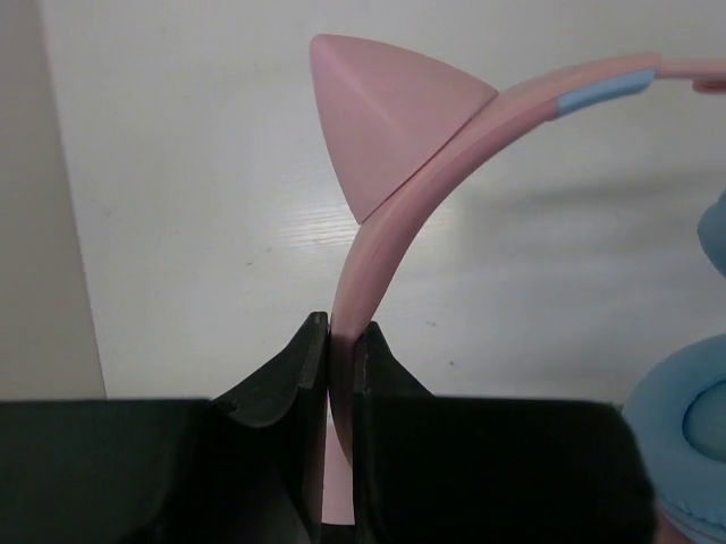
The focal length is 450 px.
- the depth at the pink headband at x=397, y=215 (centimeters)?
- Depth: 10.8 cm.
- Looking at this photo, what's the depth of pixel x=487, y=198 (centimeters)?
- Its depth is about 39.1 cm.
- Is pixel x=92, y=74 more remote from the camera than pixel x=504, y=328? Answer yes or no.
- Yes.
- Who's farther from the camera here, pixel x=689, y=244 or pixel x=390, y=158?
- Pixel x=689, y=244, by depth.
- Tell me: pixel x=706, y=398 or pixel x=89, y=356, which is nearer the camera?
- Pixel x=706, y=398 is nearer the lens.
